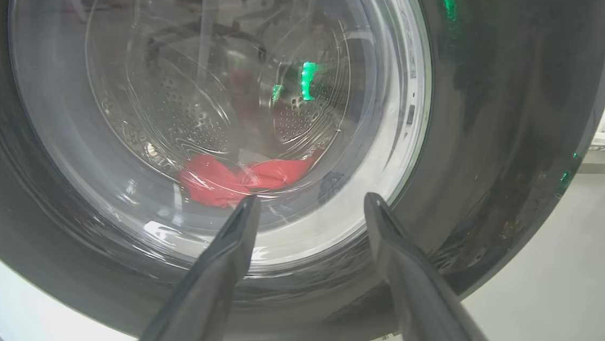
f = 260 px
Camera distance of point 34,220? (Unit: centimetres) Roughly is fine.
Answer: Approximately 23 centimetres.
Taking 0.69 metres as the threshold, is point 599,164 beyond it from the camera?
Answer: Yes.
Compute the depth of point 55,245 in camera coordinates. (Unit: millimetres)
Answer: Approximately 244 millimetres.
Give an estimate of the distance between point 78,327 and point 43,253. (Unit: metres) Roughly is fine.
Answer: Approximately 0.17 metres.
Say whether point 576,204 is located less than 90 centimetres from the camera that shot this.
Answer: No.
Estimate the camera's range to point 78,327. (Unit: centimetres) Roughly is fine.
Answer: Approximately 34 centimetres.
